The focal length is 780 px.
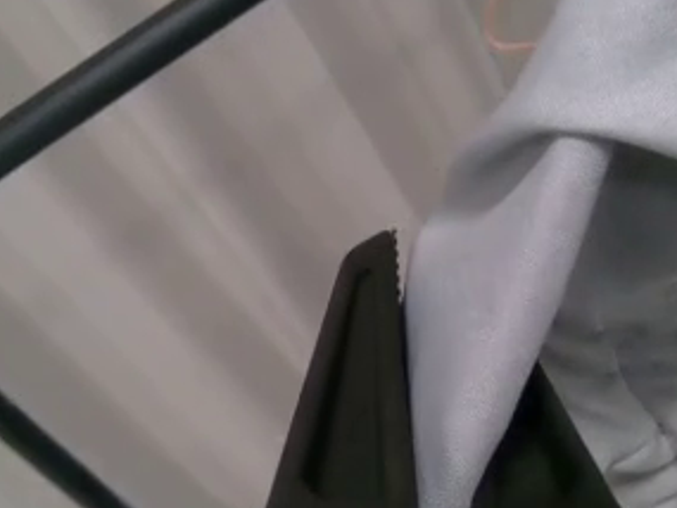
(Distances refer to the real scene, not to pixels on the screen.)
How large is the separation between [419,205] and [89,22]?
54.3 centimetres

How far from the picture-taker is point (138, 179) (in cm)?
104.0

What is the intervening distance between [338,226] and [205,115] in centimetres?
26.7

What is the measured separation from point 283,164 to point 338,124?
9.7 centimetres

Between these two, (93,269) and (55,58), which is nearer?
(55,58)

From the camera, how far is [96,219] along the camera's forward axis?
1045 mm

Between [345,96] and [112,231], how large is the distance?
0.37m

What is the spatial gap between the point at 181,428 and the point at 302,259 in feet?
1.14

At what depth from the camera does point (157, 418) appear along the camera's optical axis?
1.22 m

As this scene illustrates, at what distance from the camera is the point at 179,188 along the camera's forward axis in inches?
41.90

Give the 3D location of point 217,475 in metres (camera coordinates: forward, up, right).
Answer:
(1.311, -0.383, -0.204)

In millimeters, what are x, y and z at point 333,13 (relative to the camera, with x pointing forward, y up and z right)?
(1033, 321, -3)

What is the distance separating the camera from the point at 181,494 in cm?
129.7

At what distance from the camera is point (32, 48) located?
916 mm

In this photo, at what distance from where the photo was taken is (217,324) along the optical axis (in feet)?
3.87

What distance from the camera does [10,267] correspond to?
103.5 cm

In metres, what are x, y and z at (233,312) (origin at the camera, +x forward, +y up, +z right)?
(1.179, -0.089, -0.156)

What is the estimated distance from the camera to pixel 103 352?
1137mm

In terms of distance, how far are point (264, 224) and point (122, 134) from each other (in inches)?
9.53

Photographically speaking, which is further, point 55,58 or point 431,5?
point 431,5
